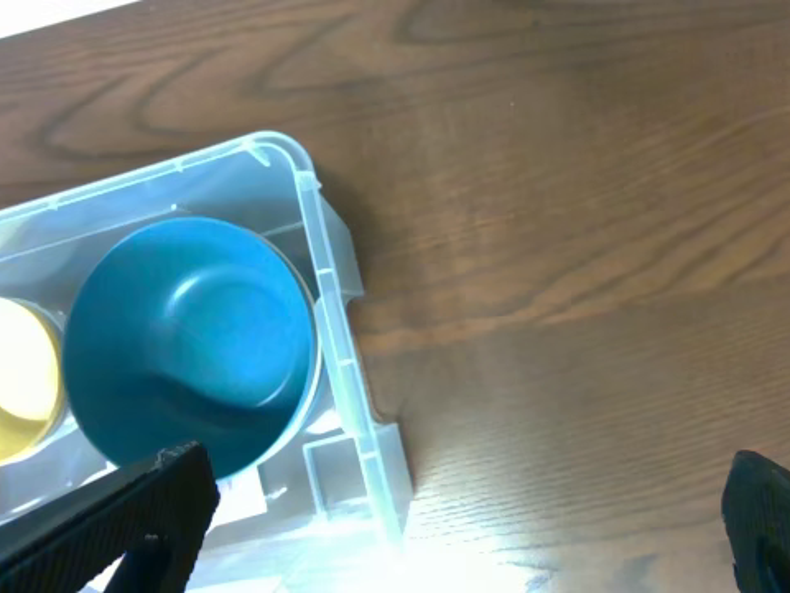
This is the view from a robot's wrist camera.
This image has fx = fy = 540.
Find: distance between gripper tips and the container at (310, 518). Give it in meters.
Roughly 0.366 meters

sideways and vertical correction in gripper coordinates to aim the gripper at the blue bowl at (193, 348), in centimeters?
20.1 centimeters left / 13.0 centimeters down

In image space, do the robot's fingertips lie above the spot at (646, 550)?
Yes

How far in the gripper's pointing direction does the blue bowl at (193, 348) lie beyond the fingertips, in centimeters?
Roughly 27.0 centimeters

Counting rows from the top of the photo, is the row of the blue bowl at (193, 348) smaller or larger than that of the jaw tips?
Smaller

